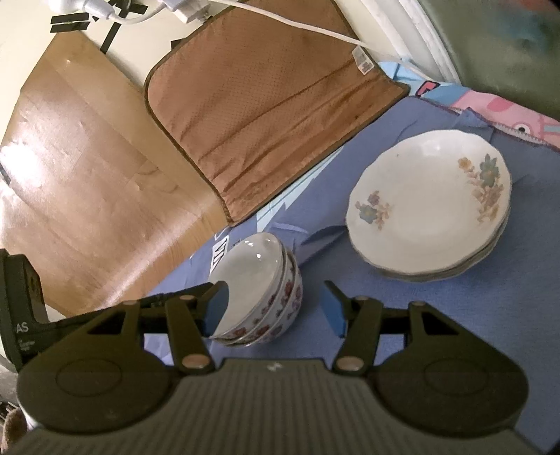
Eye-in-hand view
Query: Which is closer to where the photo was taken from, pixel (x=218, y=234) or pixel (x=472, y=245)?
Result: Pixel (x=472, y=245).
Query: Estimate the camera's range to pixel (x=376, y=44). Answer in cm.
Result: 36.4 cm.
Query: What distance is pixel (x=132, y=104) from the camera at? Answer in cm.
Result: 37.0 cm.
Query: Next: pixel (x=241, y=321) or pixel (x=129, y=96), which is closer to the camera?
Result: Pixel (x=241, y=321).
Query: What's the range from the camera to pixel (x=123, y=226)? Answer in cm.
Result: 49.5 cm.
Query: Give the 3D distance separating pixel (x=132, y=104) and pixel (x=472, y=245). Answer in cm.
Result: 49.0 cm.
